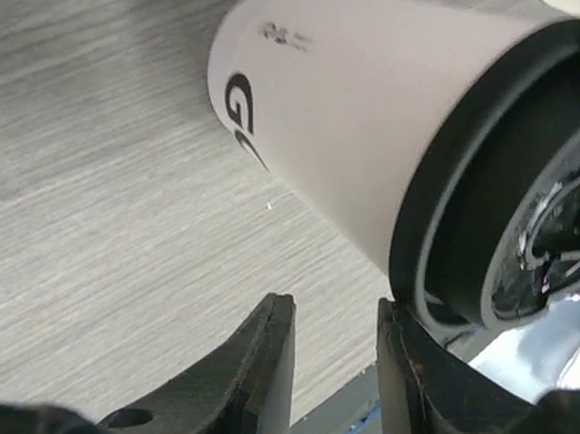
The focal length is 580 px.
Prompt: distance camera the black lid at <474, 177>
I need it in meters.
Response: 0.120 m

Prompt: Which object has the greater depth, the spot at pixel <510, 198> or the spot at pixel <142, 330>?
Response: the spot at pixel <142, 330>

Prompt: Report the depth value at the spot at pixel <522, 336>. I need it in meters.
Response: 0.591 m

Prompt: Give me the depth of the spot at pixel <290, 43>. I need it in meters.
Response: 0.163 m

